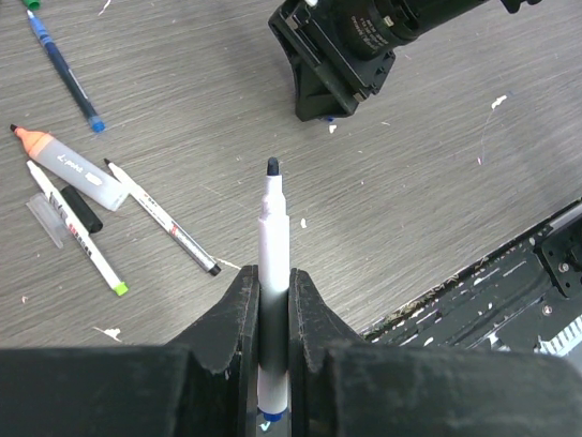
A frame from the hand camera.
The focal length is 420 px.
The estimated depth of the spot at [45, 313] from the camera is 30.8cm.
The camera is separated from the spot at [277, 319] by 12.0cm.
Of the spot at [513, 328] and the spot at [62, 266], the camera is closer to the spot at [62, 266].
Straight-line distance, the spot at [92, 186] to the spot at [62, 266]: 6.6cm.
